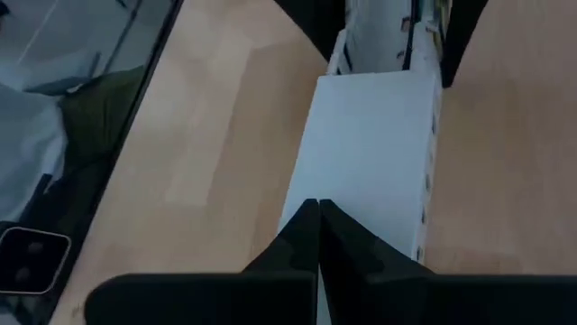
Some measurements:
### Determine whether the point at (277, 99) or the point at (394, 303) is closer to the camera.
the point at (394, 303)

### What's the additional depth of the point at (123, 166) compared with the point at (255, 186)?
5.1 centimetres

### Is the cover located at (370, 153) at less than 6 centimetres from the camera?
nope

